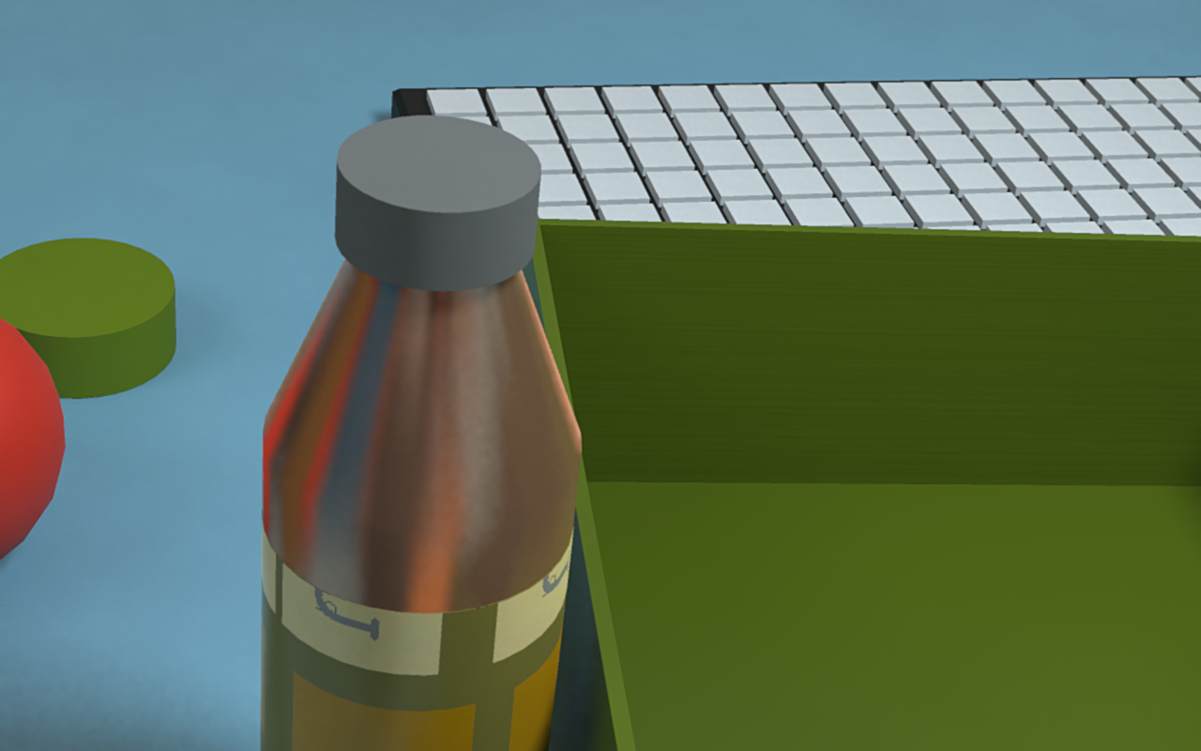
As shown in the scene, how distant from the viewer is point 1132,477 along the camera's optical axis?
0.52 meters

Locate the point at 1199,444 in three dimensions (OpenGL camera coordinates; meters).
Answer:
(0.152, -0.018, -0.518)

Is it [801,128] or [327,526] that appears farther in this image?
[801,128]

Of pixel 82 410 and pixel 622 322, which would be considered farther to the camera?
pixel 82 410

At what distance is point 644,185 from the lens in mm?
609

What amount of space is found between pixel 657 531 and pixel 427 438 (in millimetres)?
192

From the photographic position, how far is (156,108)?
0.65m

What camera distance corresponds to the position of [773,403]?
1.623 ft

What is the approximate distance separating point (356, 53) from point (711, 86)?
124 mm

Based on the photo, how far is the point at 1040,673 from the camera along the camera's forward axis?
1.503 feet

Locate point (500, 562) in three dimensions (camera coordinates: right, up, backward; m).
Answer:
(-0.015, -0.029, -0.313)

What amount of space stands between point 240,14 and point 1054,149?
0.28 m

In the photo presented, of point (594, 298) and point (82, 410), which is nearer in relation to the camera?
point (594, 298)

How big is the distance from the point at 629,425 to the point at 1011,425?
0.317 feet

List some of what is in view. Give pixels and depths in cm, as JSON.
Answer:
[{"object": "bottle", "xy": [419, 464], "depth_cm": 30.2}]

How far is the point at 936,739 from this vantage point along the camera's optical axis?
43.7cm

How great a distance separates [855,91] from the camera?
67.1cm

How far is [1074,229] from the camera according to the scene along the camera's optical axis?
23.85 inches
